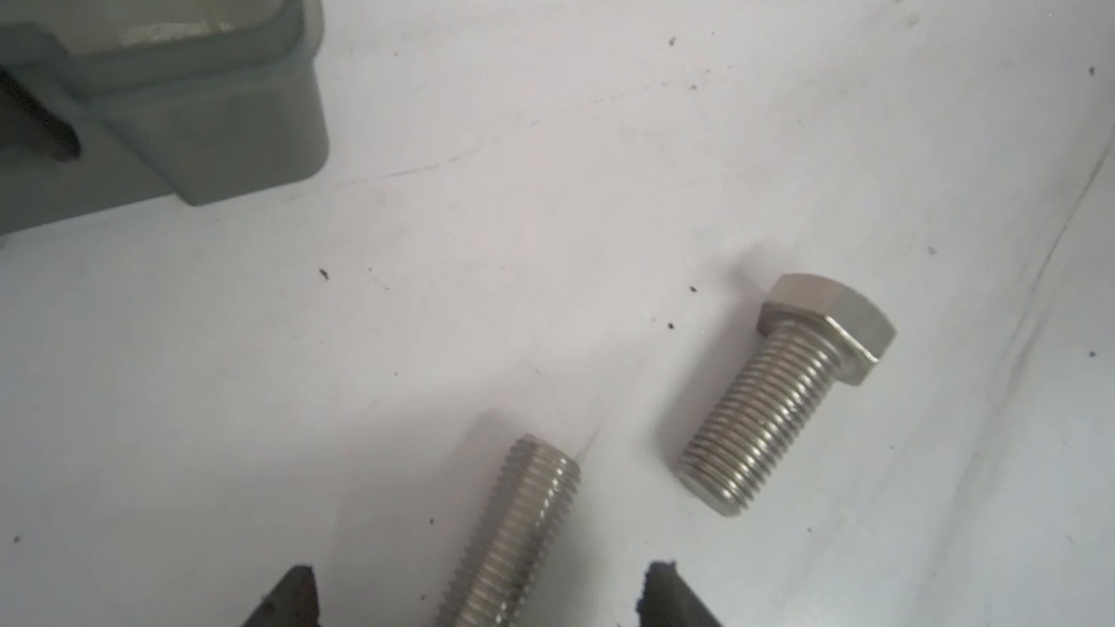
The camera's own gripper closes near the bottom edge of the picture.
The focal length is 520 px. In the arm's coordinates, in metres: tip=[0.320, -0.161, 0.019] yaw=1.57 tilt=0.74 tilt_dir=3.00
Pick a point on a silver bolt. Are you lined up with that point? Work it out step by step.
Silver bolt: pixel (507, 556)
Spot straight below the gripper: (477, 601)
Gap right in the image: about 0.005 m
Gap up in the image: about 0.007 m
Image right, in the arm's axes = (cos(yaw), sin(yaw)) = (cos(1.57), sin(1.57)) = (0.001, 1.000)
Image up, in the arm's axes = (-sin(yaw), cos(yaw)) = (-1.000, 0.001)
Move = gap right * image right + gap up * image up = 0.005 * (0.001, 1.000) + 0.007 * (-1.000, 0.001) = (-0.007, 0.005) m
Target = tip + move = (0.320, -0.161) + (-0.007, 0.005) = (0.313, -0.156) m
Length of the move = sqrt((-0.007)^2 + 0.005^2) = 0.009 m
Lined up (within 0.02 m)? 0.009 < 0.02, so yes
